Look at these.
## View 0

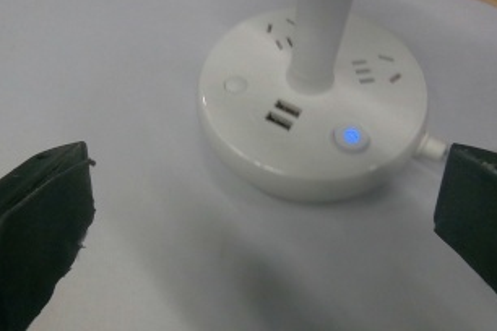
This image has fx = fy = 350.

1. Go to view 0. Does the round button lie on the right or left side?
right
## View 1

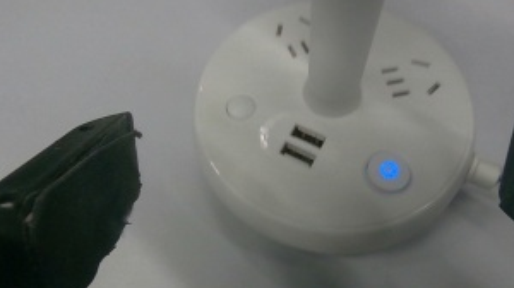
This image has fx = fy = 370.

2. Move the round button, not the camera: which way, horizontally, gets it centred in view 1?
left
